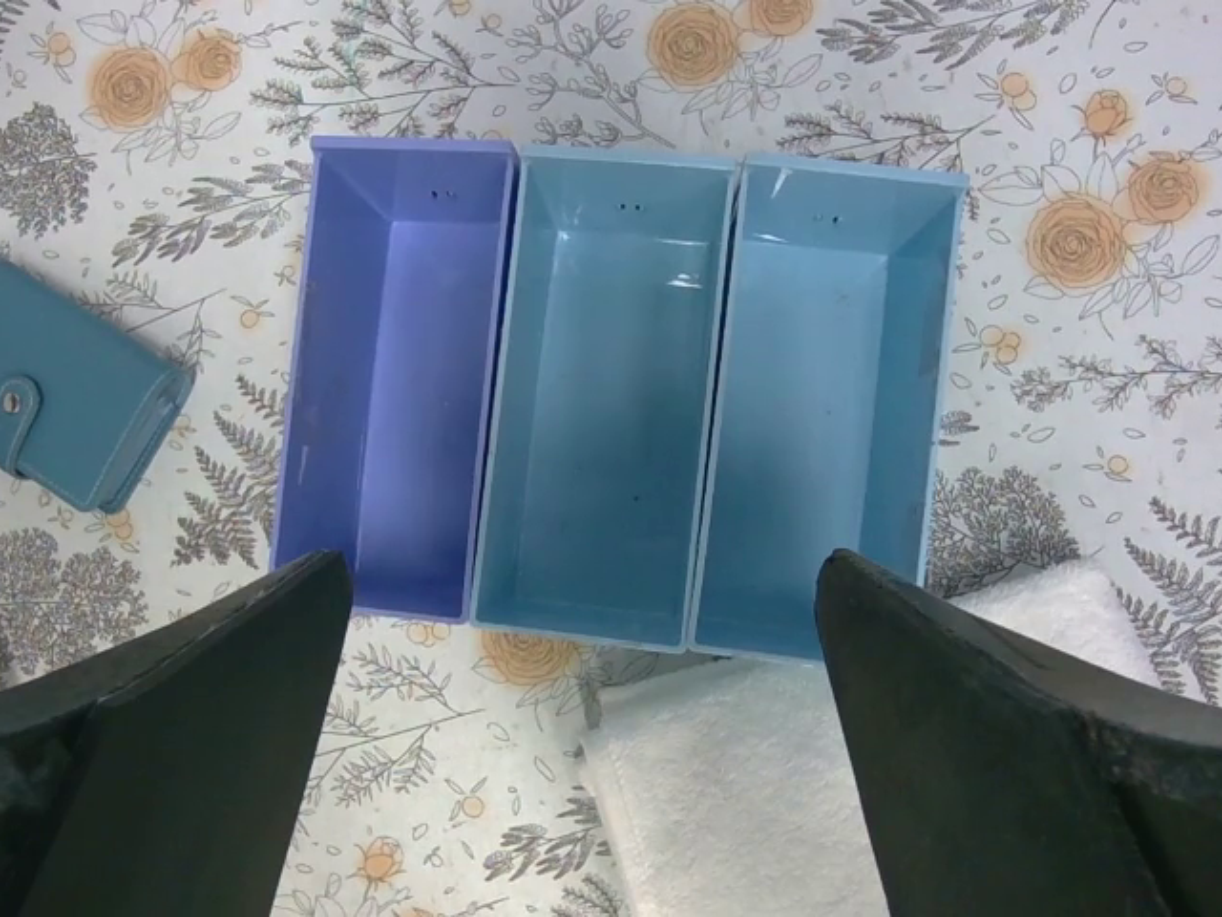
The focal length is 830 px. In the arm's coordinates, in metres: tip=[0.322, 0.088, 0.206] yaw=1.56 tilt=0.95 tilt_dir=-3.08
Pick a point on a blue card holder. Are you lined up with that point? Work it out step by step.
Blue card holder: pixel (65, 400)
Where the gripper would land, going straight down: (635, 545)
Offset right in the picture ≈ -0.244 m
Offset up in the picture ≈ 0.064 m
Picture right, in the arm's axes = (cos(yaw), sin(yaw)) = (cos(1.56), sin(1.56)) = (0.011, 1.000)
Picture up, in the arm's axes = (-sin(yaw), cos(yaw)) = (-1.000, 0.011)
Move = offset right × picture right + offset up × picture up = -0.244 × (0.011, 1.000) + 0.064 × (-1.000, 0.011) = (-0.067, -0.243) m
Target = tip + move = (0.322, 0.088) + (-0.067, -0.243) = (0.255, -0.155) m
Length of the move = √((-0.067)² + (-0.243)²) = 0.252 m
Lined up (within 0.02 m)? 0.252 ≥ 0.02, so no
